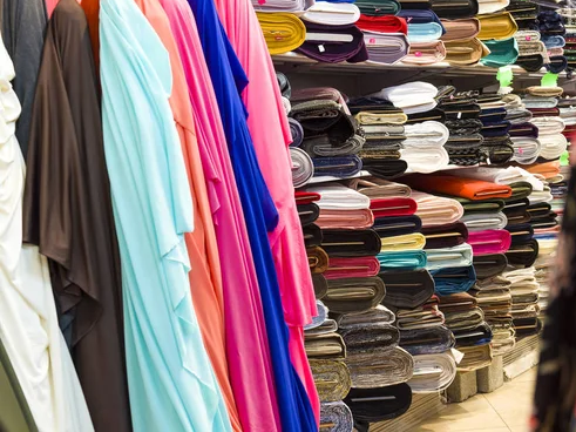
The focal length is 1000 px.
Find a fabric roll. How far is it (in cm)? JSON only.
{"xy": [459, 187], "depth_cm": 385.2}
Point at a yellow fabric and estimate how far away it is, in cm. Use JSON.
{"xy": [282, 32], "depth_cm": 311.2}
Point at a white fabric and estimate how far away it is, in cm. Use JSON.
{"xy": [339, 197], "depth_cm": 329.4}
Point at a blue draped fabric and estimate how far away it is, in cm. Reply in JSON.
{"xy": [251, 198], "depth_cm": 264.2}
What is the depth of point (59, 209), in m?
2.322
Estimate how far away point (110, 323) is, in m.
2.357
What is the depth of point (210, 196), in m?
2.502
